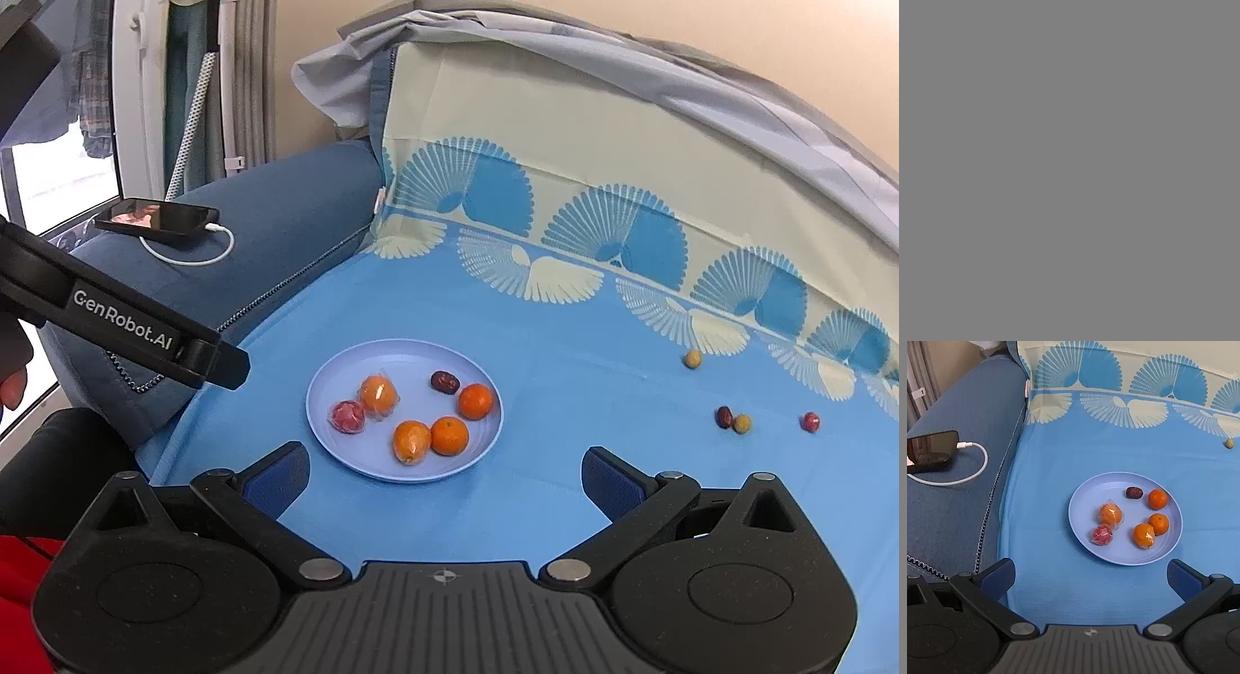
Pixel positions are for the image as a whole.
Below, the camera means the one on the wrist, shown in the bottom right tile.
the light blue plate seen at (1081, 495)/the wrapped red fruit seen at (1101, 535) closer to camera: wrapped red fruit
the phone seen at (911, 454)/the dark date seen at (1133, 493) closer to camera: phone
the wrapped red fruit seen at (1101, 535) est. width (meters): 0.036
